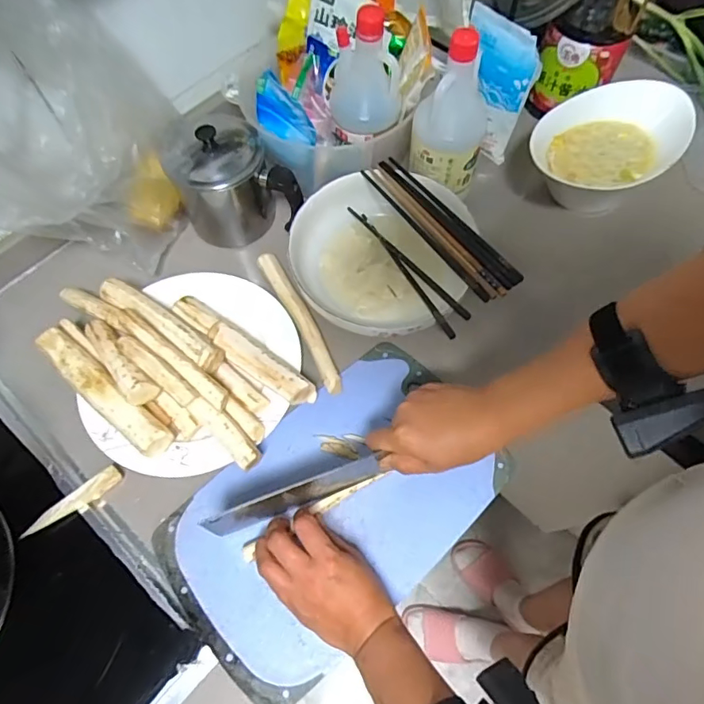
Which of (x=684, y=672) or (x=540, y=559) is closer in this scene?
(x=684, y=672)

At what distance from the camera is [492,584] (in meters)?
1.153

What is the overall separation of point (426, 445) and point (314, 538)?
13.2 centimetres

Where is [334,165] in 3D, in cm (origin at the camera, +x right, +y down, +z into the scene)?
(-2.2, -23.6, 61.0)

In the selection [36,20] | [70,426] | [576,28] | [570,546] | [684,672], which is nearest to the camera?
[684,672]

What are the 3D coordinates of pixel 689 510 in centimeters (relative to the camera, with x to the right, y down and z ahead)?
(23.5, 11.1, 33.6)

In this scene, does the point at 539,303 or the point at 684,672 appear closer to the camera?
the point at 684,672

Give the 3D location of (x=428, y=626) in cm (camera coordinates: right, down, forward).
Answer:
(17.5, 62.8, 110.4)

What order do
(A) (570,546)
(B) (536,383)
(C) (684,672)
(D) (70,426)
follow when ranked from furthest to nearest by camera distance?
(A) (570,546)
(D) (70,426)
(B) (536,383)
(C) (684,672)

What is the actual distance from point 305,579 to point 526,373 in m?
0.260

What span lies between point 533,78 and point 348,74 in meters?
0.260

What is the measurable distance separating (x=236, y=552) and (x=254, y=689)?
0.382 ft

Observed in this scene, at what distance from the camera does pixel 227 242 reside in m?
0.649

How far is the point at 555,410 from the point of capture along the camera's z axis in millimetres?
378

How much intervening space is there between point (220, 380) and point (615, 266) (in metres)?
0.532

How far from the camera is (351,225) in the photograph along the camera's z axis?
0.637 meters

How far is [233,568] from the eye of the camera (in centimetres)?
47.6

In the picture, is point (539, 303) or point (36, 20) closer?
point (36, 20)

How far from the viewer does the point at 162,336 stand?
1.708ft

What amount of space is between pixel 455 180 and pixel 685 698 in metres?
0.532

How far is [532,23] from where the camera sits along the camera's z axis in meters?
0.629

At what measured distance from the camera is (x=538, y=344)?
62.1 cm

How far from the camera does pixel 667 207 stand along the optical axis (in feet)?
2.183
